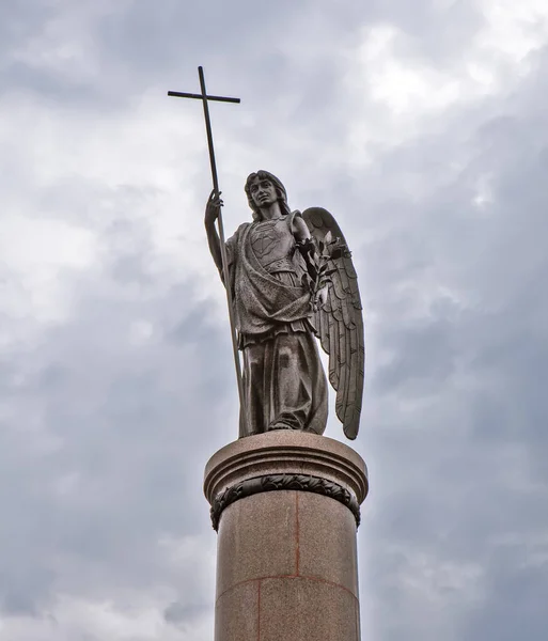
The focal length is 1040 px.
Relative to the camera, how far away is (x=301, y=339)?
11984mm

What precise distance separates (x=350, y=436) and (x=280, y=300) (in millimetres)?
1995

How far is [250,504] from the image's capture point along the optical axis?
34.0ft

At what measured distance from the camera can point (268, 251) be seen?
1269 centimetres

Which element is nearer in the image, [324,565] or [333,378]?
[324,565]

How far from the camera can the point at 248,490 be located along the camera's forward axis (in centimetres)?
1044

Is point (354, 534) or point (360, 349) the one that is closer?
point (354, 534)

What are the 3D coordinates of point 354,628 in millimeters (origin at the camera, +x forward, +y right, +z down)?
(9883, 763, 2934)

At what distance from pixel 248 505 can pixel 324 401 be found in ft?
6.34

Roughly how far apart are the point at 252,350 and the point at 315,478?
2124 millimetres

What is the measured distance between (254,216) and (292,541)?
498cm

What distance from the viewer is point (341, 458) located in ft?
35.0

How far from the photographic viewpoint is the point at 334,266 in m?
14.0

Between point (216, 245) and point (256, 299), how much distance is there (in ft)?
4.10

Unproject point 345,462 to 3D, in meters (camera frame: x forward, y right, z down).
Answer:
(10.71, 0.74, 1.46)

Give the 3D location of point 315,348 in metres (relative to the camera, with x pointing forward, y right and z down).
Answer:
(12.11, 0.49, 0.33)

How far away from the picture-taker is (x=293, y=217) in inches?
517

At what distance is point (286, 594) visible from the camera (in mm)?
9664

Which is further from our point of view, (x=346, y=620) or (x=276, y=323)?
(x=276, y=323)

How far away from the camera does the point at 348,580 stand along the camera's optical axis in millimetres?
10164

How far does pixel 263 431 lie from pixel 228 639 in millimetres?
2617
